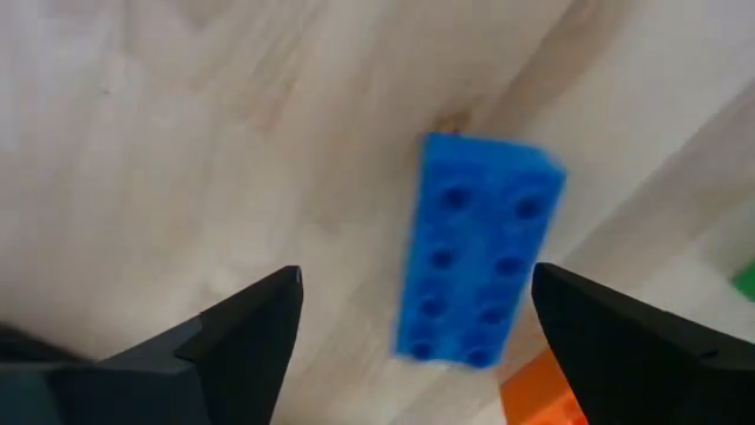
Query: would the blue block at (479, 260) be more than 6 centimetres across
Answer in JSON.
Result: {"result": false}
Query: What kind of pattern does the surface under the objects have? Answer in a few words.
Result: Light wood grain
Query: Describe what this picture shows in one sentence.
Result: A blue toy brick lies on a pale wooden surface between two black gripper fingers, with parts of an orange object and a green object visible at the right.
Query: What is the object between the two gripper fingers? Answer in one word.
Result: Brick
